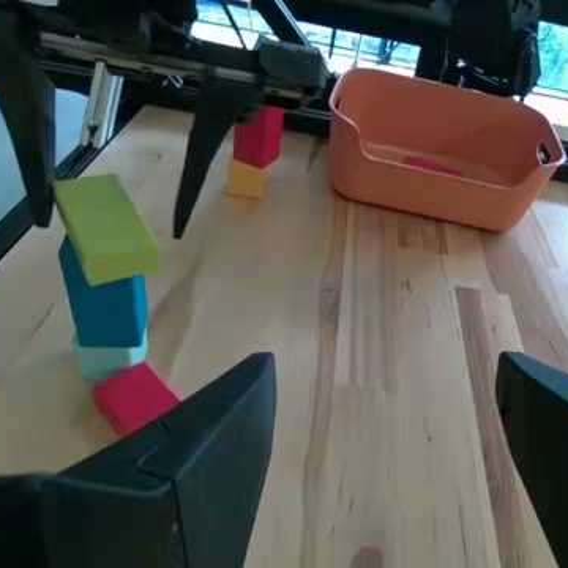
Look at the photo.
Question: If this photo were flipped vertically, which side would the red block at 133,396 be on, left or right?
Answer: Left

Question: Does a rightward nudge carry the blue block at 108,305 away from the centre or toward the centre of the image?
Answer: Toward the centre

